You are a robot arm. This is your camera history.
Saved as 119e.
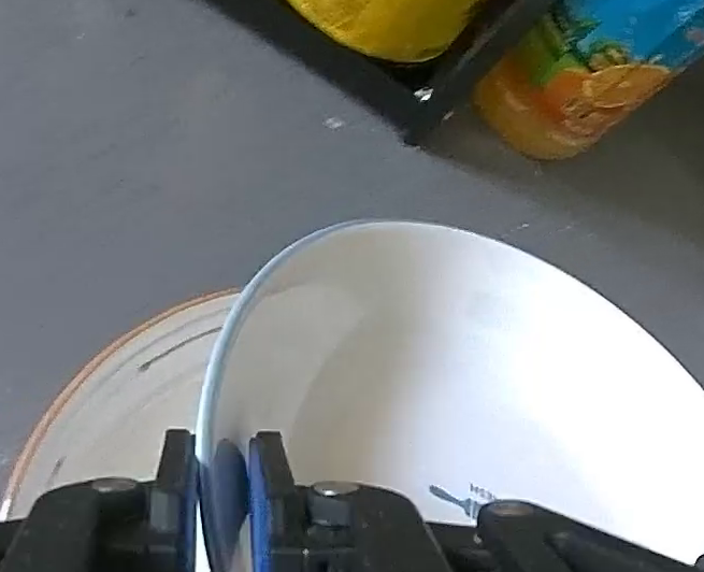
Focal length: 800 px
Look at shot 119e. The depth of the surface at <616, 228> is 41.3 cm.
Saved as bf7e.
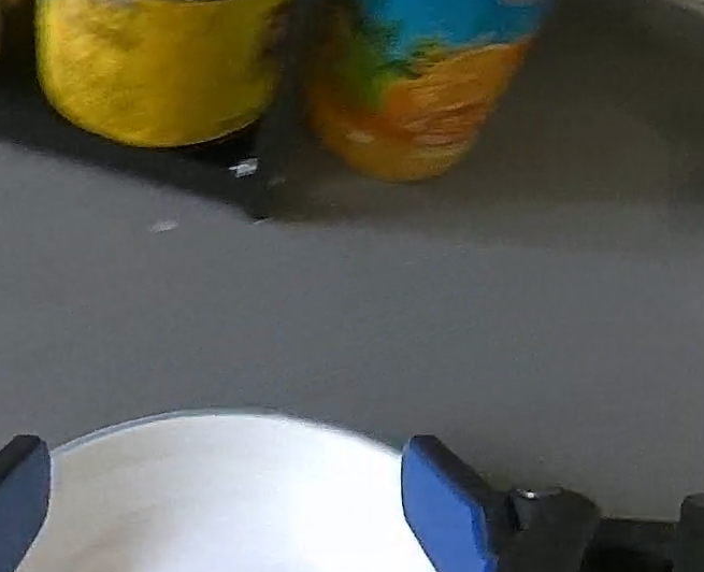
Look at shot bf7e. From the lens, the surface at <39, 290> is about 28.7 cm away.
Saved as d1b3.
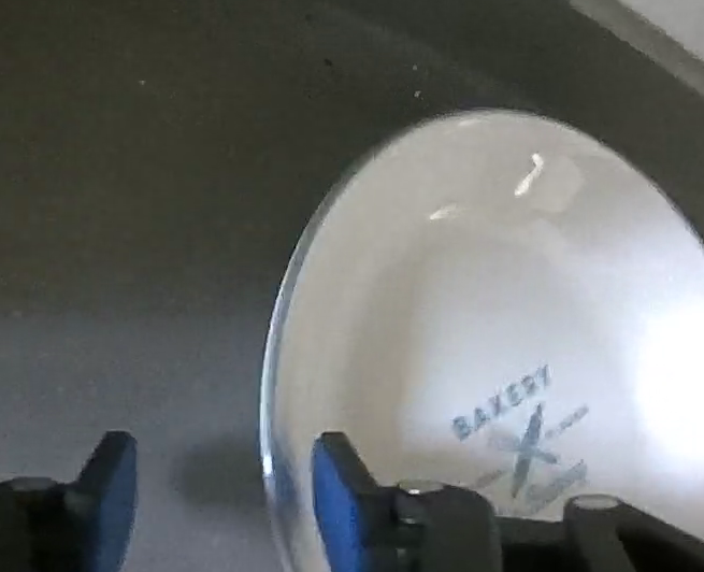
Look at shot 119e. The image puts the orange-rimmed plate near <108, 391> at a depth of 22.6 cm.
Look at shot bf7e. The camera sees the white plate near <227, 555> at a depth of 25.0 cm.
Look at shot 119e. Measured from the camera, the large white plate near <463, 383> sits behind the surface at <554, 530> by 12.0 cm.
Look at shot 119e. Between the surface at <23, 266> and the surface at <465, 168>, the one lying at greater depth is the surface at <465, 168>.
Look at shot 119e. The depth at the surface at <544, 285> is 21.9 cm.
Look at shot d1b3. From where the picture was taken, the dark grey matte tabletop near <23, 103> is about 17.7 cm away.
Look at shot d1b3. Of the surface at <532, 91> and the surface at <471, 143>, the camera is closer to the surface at <471, 143>.
